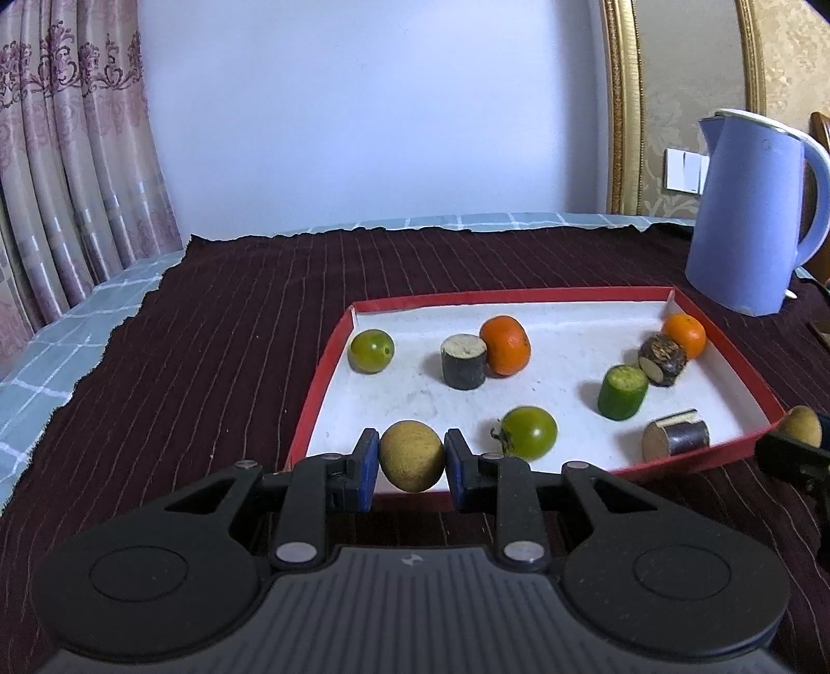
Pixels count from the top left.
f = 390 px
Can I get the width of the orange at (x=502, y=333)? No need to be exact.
Just about 0.03 m.

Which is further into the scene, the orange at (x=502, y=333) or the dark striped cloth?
My answer is the dark striped cloth.

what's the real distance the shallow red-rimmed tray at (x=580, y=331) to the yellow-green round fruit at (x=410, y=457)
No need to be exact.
Approximately 0.25 m.

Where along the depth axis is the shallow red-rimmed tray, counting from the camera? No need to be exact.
0.32 m from the camera.

